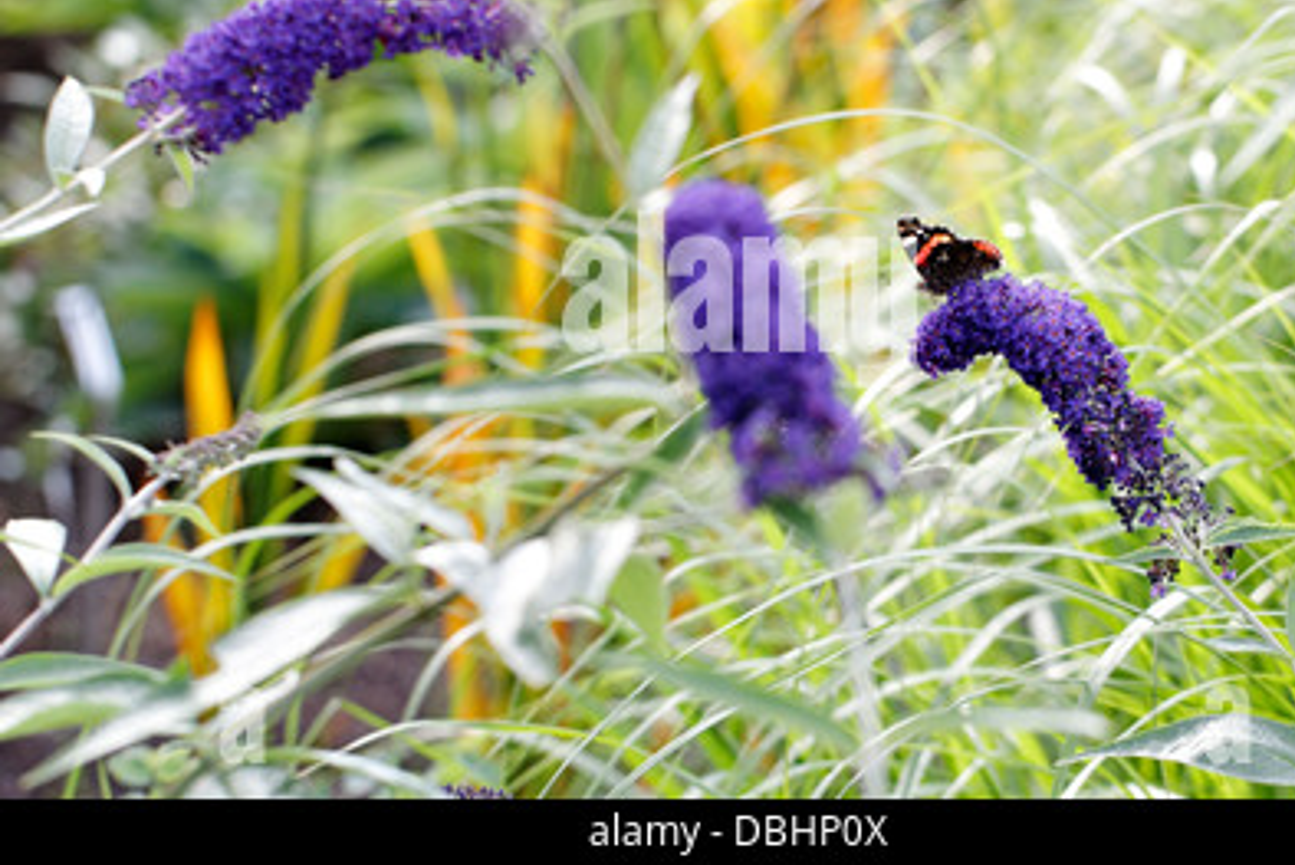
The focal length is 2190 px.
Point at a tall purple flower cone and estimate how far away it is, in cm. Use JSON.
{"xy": [317, 47], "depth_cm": 72.5}
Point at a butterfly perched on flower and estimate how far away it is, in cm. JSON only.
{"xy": [944, 254], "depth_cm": 66.9}
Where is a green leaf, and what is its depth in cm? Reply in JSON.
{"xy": [1267, 754], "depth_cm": 65.1}
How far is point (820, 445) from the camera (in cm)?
54.1
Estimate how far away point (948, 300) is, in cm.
65.6
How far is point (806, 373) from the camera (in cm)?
53.4
